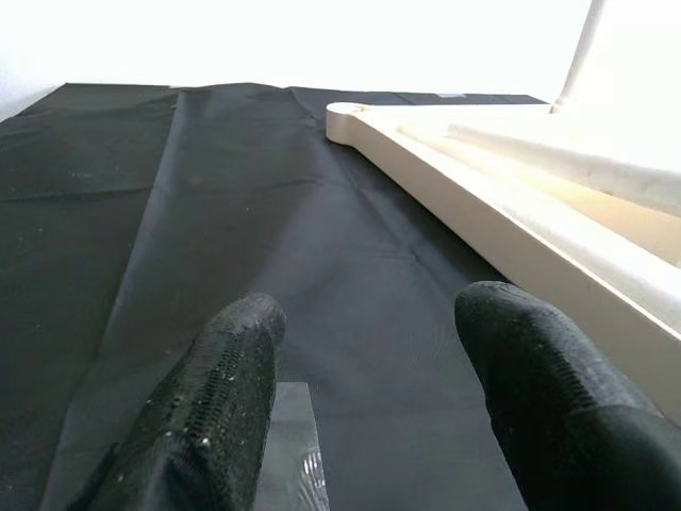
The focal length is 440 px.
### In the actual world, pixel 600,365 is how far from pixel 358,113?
about 0.450 m

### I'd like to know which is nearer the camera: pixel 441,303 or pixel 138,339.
pixel 138,339

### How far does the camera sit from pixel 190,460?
about 0.056 m

